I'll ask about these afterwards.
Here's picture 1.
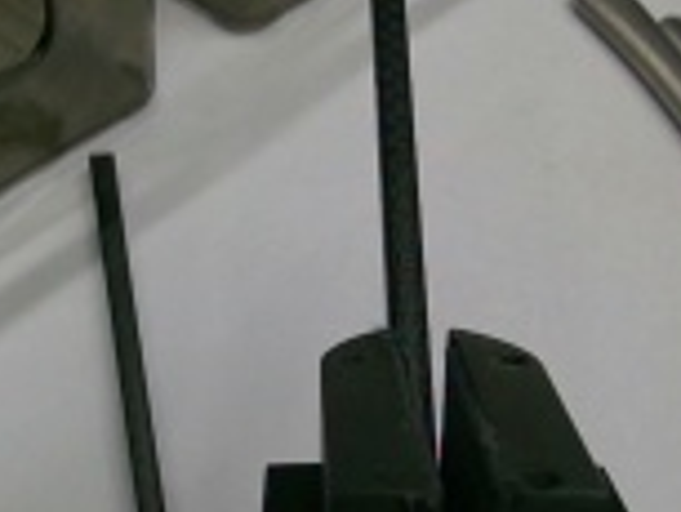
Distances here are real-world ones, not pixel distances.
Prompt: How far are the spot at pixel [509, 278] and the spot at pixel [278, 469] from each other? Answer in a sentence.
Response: The direct distance between the spot at pixel [509, 278] and the spot at pixel [278, 469] works out to 153 millimetres.

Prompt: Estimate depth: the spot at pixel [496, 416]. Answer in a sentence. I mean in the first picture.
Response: The camera is separated from the spot at pixel [496, 416] by 87 millimetres.

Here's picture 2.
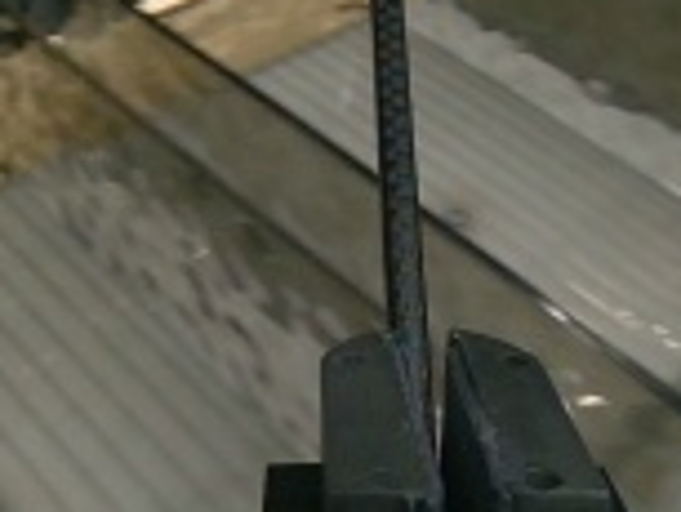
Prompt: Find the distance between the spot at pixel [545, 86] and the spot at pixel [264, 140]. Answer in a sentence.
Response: The spot at pixel [545, 86] and the spot at pixel [264, 140] sit about 167 millimetres from each other.

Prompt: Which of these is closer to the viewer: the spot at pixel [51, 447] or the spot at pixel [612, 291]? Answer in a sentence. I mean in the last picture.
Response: From the camera's viewpoint, the closer of the spot at pixel [51, 447] and the spot at pixel [612, 291] is the spot at pixel [51, 447].

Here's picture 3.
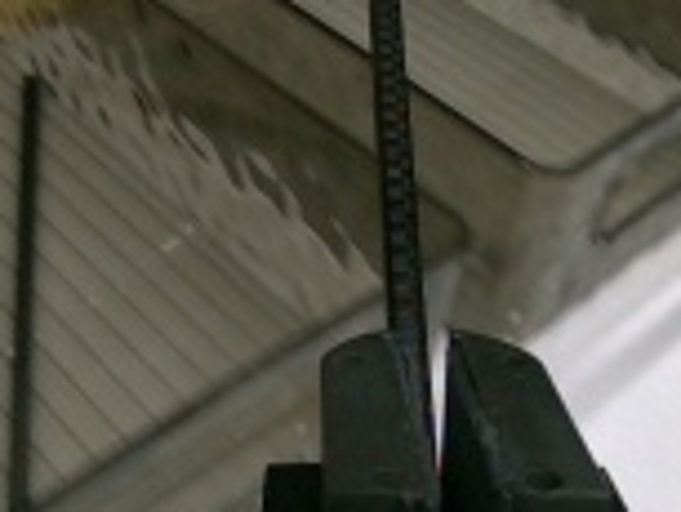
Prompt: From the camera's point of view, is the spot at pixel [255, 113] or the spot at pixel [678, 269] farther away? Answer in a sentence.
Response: Of the spot at pixel [678, 269] and the spot at pixel [255, 113], the one sitting further away is the spot at pixel [678, 269].

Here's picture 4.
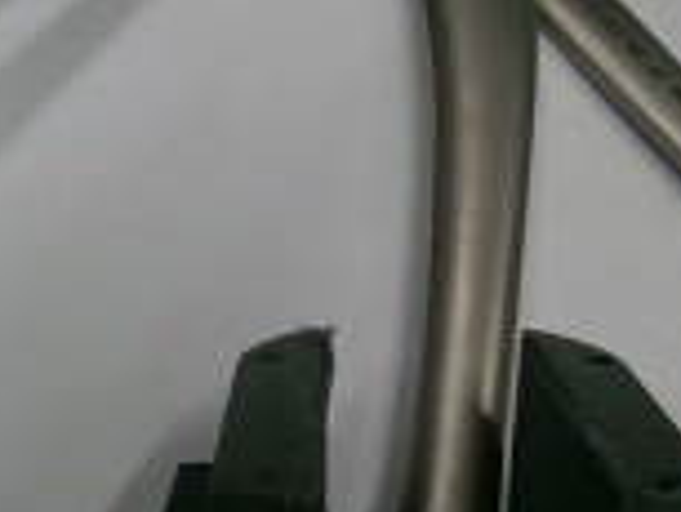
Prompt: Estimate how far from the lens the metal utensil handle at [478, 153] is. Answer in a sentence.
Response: Along the camera's viewing axis, the metal utensil handle at [478, 153] is 135 millimetres out.

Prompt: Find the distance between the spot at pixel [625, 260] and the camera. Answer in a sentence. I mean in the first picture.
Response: As far as I can tell, the spot at pixel [625, 260] is 242 millimetres from the camera.

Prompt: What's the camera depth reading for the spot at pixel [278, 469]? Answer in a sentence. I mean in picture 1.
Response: The scene depth at the spot at pixel [278, 469] is 89 millimetres.

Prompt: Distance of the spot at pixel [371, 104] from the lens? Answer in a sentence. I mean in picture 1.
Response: As far as I can tell, the spot at pixel [371, 104] is 269 millimetres from the camera.

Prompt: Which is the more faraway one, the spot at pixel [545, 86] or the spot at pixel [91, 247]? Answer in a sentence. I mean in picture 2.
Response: In terms of distance to the camera, between the spot at pixel [545, 86] and the spot at pixel [91, 247] the larger belongs to the spot at pixel [545, 86].

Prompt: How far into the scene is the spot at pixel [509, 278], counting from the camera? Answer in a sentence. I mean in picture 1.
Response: The depth of the spot at pixel [509, 278] is 234 millimetres.

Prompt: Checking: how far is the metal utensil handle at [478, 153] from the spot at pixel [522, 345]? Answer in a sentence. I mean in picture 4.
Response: In the real scene, the metal utensil handle at [478, 153] and the spot at pixel [522, 345] are separated by 46 millimetres, point to point.

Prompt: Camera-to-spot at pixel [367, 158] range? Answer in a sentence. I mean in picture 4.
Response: The scene depth at the spot at pixel [367, 158] is 139 millimetres.

